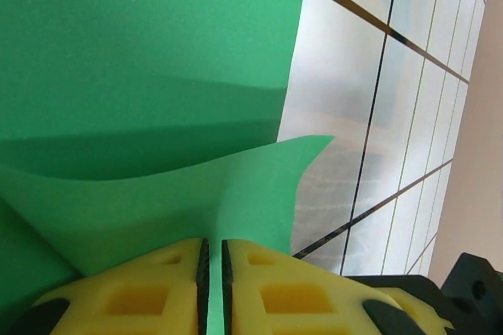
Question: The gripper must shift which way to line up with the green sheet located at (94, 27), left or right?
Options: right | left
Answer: left

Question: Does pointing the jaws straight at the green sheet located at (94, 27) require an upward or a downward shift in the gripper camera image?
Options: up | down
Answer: up

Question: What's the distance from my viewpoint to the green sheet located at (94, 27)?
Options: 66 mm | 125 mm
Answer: 66 mm

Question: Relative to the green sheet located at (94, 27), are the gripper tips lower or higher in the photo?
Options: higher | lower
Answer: lower

